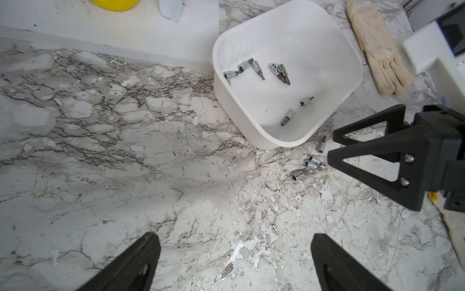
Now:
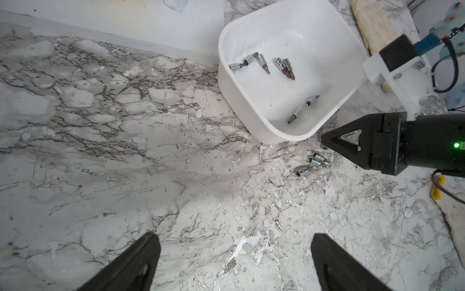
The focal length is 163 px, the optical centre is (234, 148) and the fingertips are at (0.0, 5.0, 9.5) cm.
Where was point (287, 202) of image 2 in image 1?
[283, 206]
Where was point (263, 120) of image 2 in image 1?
[257, 127]
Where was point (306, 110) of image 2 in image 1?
[302, 114]
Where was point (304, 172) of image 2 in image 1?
[300, 176]
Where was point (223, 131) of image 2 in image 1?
[219, 137]
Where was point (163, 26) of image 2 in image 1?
[159, 36]
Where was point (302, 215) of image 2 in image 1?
[299, 219]
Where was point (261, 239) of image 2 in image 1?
[258, 243]
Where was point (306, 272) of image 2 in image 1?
[302, 275]
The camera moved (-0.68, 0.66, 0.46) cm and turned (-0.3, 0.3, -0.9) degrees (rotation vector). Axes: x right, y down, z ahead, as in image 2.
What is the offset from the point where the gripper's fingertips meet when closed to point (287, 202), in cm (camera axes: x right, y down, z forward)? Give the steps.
In image 1: (283, 206)
Lens distortion: small
Without the rotation = (283, 206) rotated by (0.3, -0.3, 0.9) degrees = (281, 206)
Disparity in x = 281 - 287 = -6 px, too small to triangulate
Depth by eye ≈ 24.2 cm
Right of the camera ≈ 7.8 cm
Down from the camera ≈ 7.5 cm
Offset = (right, down, depth) - fingertips = (7.8, 7.5, 24.2) - (0.0, 5.0, 9.5) = (7.8, 2.5, 14.7) cm
Between the fingers? no
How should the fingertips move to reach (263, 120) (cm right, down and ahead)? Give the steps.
In image 1: (257, 127)
Lens distortion: small
Without the rotation = (257, 127) rotated by (0.3, -0.3, 0.9) degrees = (256, 127)
Disparity in x = 256 - 263 = -7 px, too small to triangulate
Depth by eye ≈ 18.4 cm
Right of the camera ≈ 3.3 cm
Down from the camera ≈ -3.0 cm
Offset = (right, down, depth) - fingertips = (3.3, -3.0, 18.4) - (0.0, 5.0, 9.5) = (3.3, -8.0, 8.9) cm
Between the fingers? no
